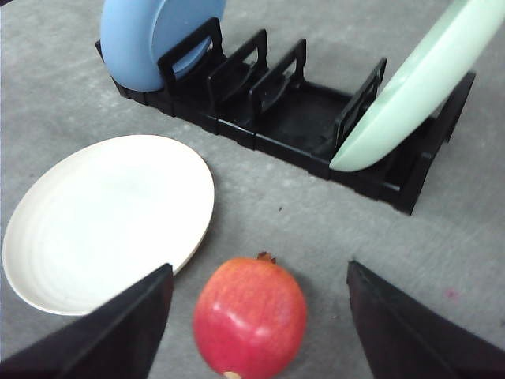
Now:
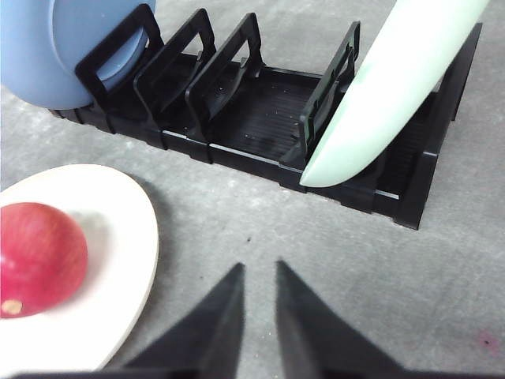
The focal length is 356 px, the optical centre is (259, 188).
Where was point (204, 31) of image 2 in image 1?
[261, 46]
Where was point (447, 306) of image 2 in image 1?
[425, 269]
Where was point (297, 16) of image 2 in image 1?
[332, 44]
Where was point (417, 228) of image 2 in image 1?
[410, 214]
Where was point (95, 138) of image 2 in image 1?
[157, 118]
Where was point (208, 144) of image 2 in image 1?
[255, 134]
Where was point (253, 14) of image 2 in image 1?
[305, 40]
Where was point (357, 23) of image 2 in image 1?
[385, 58]
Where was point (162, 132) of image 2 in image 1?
[217, 120]
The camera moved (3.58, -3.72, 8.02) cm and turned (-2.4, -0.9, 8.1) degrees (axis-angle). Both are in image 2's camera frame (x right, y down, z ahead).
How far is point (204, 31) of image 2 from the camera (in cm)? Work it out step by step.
In image 1: (261, 46)
Lens distortion: small
Corrected for the turn = (261, 46) rotated by (2.4, 0.9, -8.1) degrees = (245, 29)
Shift in x = 245 - 204 = 41 px
Pixels from centre = 245 - 259 = -14 px
Depth = (focal length * move right - pixels from centre * move ahead) / shift = (356 * 3.58 - (-14) * 8.02) / 41 = (1274.48 - (-112.28)) / 41 = 1386.76 / 41 = 33.8 cm
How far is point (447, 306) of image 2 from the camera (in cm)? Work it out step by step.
In image 1: (425, 269)
Lens distortion: small
Corrected for the turn = (425, 269) rotated by (2.4, 0.9, -8.1) degrees = (439, 230)
Shift in y = 230 - 306 = -76 px
Pixels from centre = 230 - 188 = 42 px
Depth = (focal length * move down - pixels from centre * move ahead) / shift = (356 * (-3.72) - 42 * 8.02) / (-76) = (-1324.32 - 336.84) / (-76) = -1661.16 / (-76) = 21.9 cm
